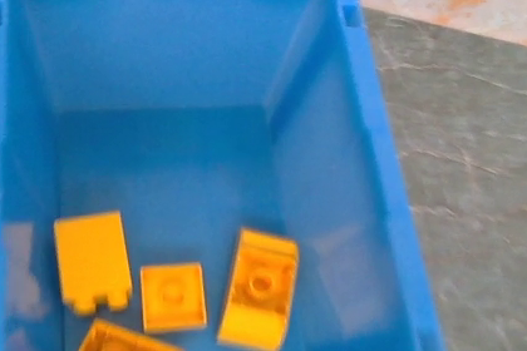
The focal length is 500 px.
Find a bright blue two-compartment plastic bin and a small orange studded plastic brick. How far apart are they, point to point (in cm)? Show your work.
Bright blue two-compartment plastic bin: at (183, 87), depth ≈ 28.2 cm
Small orange studded plastic brick: at (172, 290), depth ≈ 25.2 cm
Gap across the image ≈ 11.2 cm
Depth gap = 28.2 − 25.2 = 3.0 cm
Distance = √(gap across the image² + depth gap²) = √(11.2² + 3.0²) = 11.6 cm
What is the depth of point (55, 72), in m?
0.253
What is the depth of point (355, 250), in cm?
20.6
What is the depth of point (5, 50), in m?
0.175
